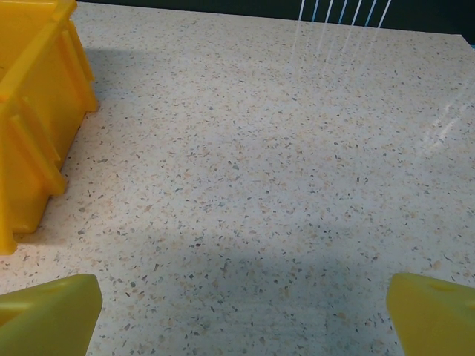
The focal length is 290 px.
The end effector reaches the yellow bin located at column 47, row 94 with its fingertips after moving 12.5cm left, 4.0cm up and 12.1cm forward.
